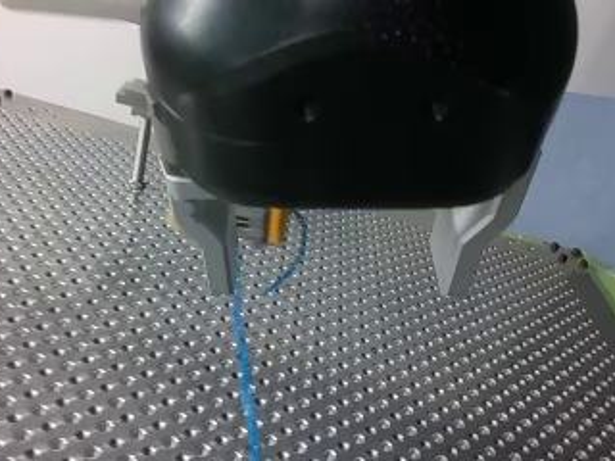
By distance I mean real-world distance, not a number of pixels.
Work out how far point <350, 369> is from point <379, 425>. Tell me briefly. Roughly 5.5 cm in a straight line.
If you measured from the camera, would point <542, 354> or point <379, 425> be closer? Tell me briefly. Point <379, 425>, it seems.
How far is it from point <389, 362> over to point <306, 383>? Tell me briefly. 8.3 cm
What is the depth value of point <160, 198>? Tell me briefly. Roughly 61.4 cm from the viewpoint.
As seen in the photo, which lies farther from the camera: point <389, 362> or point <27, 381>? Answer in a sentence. Point <389, 362> is further.
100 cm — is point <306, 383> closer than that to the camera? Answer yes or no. yes
